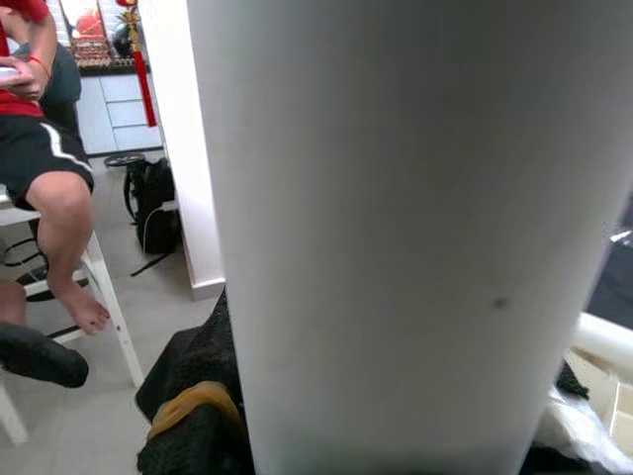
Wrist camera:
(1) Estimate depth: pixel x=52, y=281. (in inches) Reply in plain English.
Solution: In this image, the depth of pixel x=52, y=281 is roughly 40.2 in.
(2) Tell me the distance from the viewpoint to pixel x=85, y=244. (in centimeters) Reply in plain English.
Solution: The distance from the camera to pixel x=85, y=244 is 98.4 cm.
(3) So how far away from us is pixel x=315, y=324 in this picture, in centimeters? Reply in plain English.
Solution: In camera coordinates, pixel x=315, y=324 has a depth of 5.5 cm.
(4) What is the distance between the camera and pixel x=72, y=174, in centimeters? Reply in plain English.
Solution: Pixel x=72, y=174 has a depth from the camera of 93.6 cm.
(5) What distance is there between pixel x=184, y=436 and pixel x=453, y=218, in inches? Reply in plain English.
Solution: A string stretched from pixel x=184, y=436 to pixel x=453, y=218 would measure 2.2 in.
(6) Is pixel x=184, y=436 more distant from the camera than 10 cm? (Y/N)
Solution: N.
